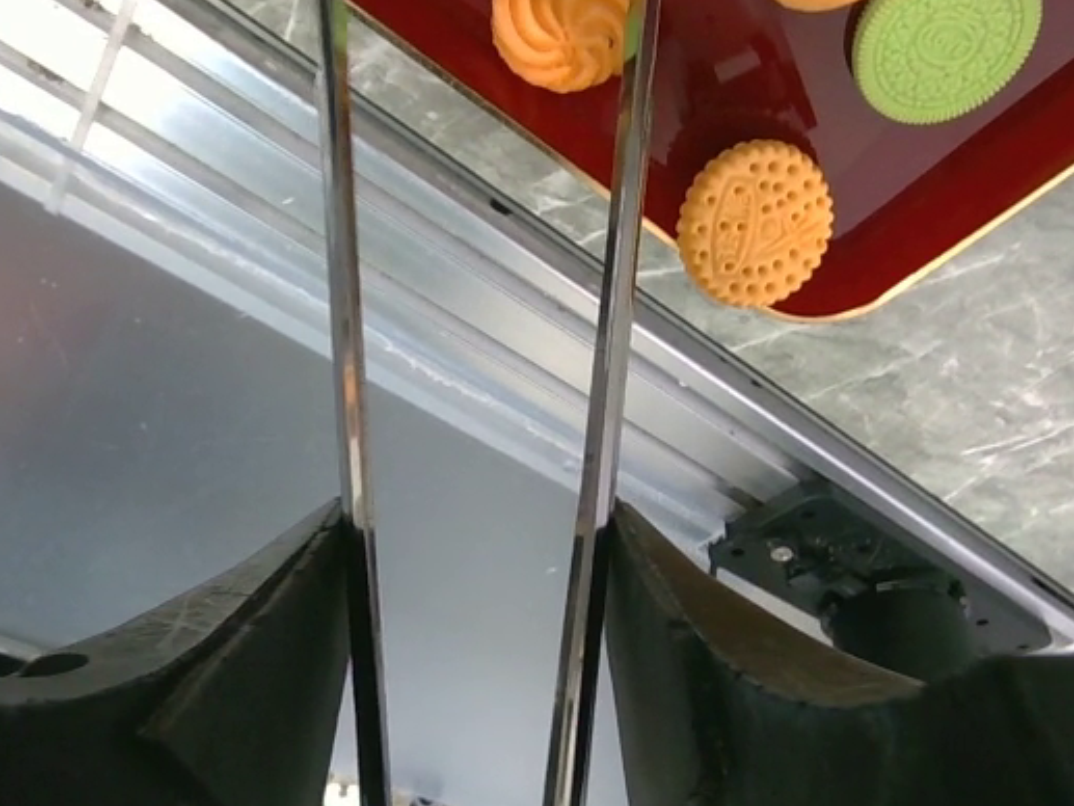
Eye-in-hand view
Set the gripper width for the orange cookie at pixel [757, 212]: how wide is it? Answer: About 4.7 cm across.
distance from camera to the red rectangular tray? Answer: Its depth is about 22.3 cm.
